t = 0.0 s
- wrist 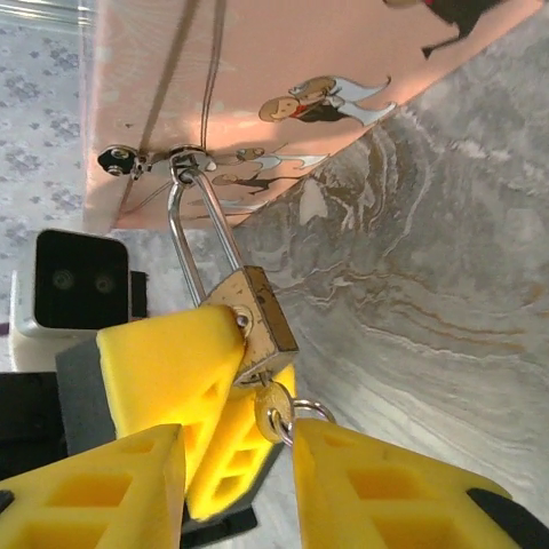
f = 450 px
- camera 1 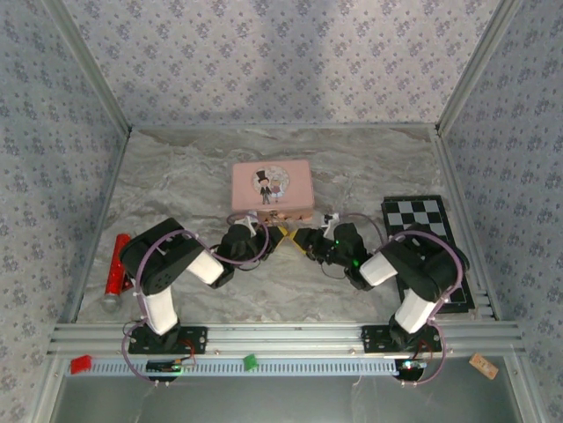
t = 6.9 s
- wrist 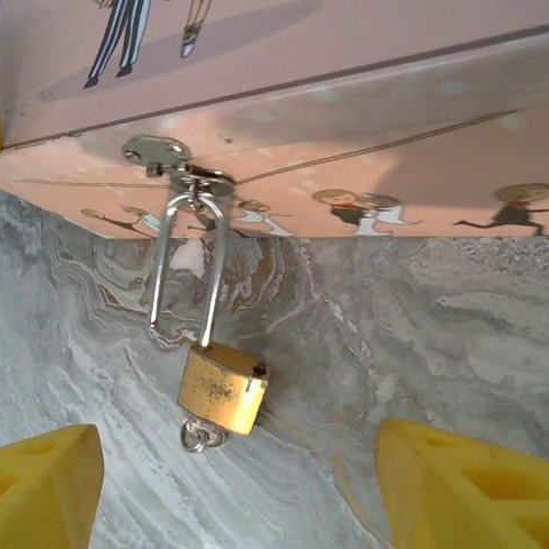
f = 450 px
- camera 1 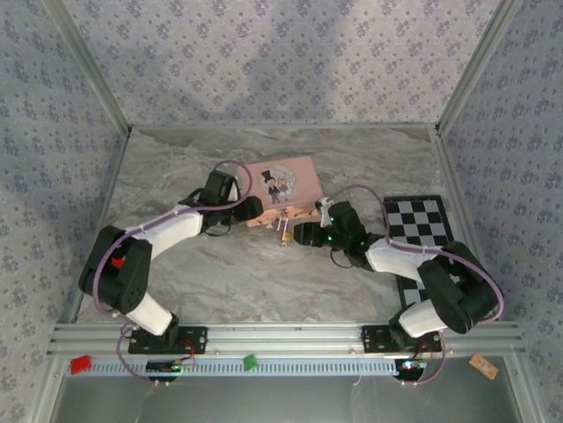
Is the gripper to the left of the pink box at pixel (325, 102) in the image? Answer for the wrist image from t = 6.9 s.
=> yes
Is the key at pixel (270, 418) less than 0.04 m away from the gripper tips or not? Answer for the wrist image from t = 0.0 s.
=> yes
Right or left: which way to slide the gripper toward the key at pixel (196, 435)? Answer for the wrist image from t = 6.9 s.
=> Left.
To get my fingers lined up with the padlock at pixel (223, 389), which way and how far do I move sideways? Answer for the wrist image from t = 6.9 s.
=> Close to 0.005 m to the left.
